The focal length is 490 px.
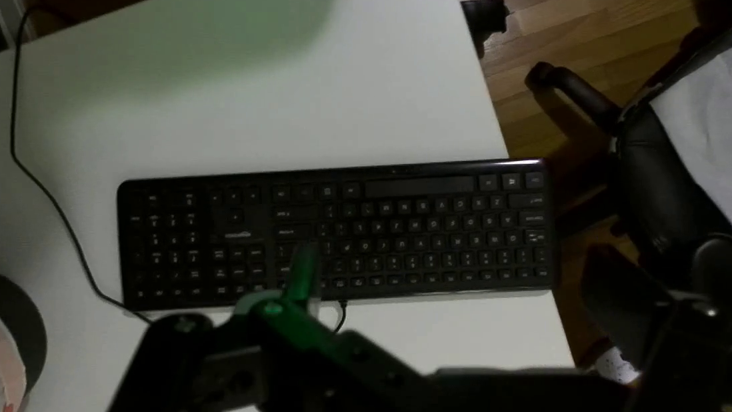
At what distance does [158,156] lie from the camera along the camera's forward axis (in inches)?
20.13

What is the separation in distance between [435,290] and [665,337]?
413mm

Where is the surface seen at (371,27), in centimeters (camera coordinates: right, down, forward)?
(0.5, -18.3, 50.2)

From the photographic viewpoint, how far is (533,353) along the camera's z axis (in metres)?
0.538

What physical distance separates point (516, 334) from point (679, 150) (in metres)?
0.484

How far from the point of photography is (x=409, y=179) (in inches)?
19.84

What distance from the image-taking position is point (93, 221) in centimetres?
51.6

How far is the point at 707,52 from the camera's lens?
78.8 centimetres

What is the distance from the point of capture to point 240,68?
0.504m

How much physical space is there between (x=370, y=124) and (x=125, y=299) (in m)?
0.316

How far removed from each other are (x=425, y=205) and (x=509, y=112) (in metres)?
0.850

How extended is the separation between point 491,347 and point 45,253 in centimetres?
49.3

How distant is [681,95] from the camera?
791mm

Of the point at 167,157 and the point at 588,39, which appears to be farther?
the point at 588,39

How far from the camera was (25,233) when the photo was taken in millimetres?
517

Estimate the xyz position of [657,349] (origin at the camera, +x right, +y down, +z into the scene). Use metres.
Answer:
(0.056, 0.028, 0.095)

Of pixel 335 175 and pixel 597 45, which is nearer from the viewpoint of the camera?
pixel 335 175

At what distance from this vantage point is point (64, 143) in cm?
50.8

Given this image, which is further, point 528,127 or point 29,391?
point 528,127

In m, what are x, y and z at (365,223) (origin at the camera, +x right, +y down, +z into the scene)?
(-0.001, 0.018, 0.503)

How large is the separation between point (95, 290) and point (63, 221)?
0.081m
